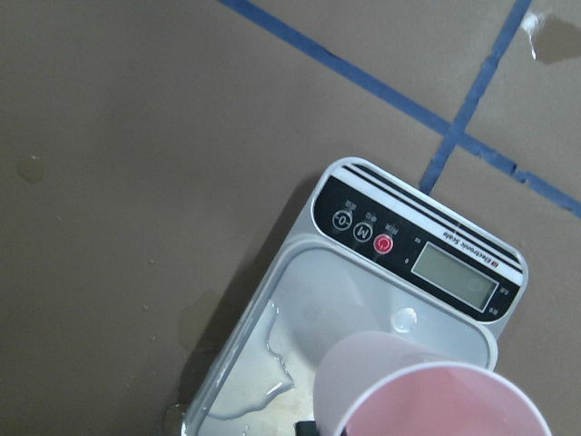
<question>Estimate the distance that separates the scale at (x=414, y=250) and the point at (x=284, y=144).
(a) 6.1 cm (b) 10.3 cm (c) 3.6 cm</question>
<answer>(b)</answer>
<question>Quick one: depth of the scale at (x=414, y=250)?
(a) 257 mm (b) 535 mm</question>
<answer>(a)</answer>
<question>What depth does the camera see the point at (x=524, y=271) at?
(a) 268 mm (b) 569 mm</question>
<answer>(a)</answer>
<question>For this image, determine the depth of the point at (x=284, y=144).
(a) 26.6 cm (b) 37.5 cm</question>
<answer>(a)</answer>
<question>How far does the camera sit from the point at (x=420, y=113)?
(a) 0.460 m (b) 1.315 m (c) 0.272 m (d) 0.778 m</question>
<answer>(c)</answer>
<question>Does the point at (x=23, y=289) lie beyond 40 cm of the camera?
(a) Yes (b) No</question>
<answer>(b)</answer>
